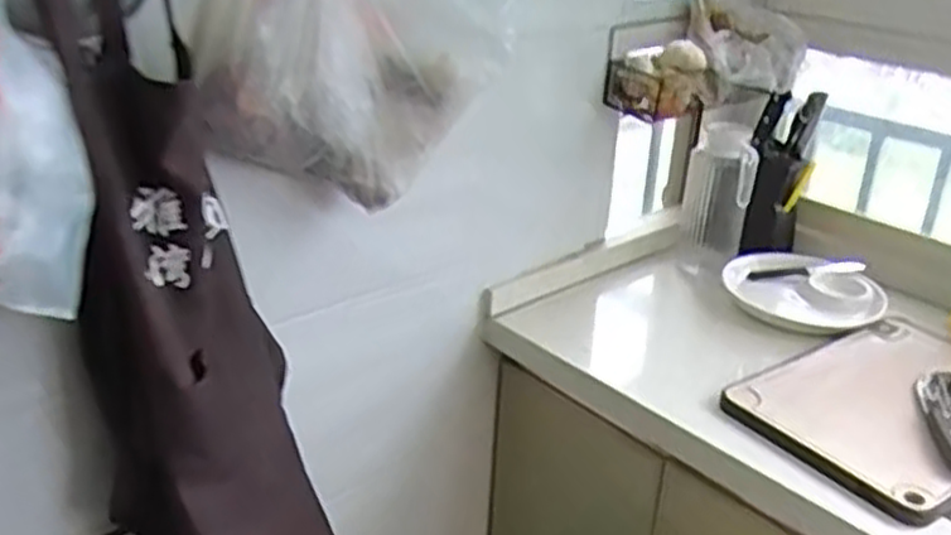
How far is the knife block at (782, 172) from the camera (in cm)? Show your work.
Edges: (786, 95), (751, 252)
True span ≈ 26.0 cm
Span in pixels = √((786 − 751)² + (252 − 95)²) = 161 px
Focal length ≈ 900 px
Depth = focal length × true span / span in pixels = 900 × 26.0 / 161 = 145.3 cm
